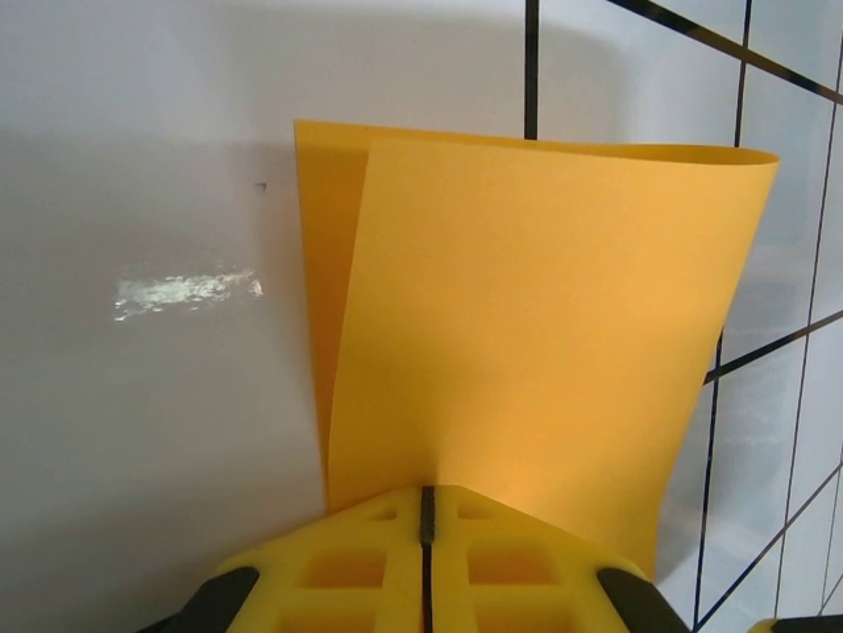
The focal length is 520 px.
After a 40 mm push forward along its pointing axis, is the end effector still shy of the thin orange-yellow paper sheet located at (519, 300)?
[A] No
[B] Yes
A
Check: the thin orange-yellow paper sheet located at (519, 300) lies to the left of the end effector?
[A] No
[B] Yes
A
